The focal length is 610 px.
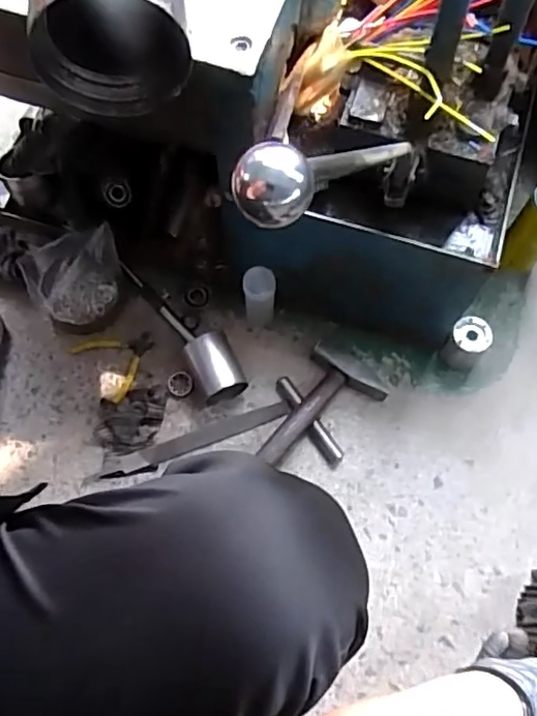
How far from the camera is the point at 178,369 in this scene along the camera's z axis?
2.939 feet

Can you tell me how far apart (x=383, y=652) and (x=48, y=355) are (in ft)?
2.051

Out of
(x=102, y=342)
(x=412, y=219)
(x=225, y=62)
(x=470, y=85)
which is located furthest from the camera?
(x=102, y=342)

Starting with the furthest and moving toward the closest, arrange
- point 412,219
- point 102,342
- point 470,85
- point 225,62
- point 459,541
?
1. point 102,342
2. point 459,541
3. point 412,219
4. point 470,85
5. point 225,62

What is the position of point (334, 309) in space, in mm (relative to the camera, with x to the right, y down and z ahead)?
(95, -69, 867)

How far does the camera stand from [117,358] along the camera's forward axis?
0.906m

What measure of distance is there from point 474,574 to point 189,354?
48.9cm

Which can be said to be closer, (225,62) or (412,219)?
(225,62)

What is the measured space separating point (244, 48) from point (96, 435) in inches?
21.09

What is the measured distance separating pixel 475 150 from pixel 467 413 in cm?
40.8

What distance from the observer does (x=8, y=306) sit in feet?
3.042

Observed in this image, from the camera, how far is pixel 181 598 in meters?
0.324

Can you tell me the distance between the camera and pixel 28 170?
0.860 m

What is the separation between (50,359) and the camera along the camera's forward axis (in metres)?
0.905

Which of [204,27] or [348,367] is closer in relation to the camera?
[204,27]

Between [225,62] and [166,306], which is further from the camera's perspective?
[166,306]

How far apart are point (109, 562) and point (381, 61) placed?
549mm

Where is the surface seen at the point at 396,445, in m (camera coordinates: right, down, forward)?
(0.183, 0.125, 0.864)

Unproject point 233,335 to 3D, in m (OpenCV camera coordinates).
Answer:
(-0.053, -0.034, 0.918)

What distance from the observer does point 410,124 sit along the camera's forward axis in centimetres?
62.3

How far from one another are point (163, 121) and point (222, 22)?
117 millimetres

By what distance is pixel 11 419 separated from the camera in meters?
0.875

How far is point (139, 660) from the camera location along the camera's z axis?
0.322 meters
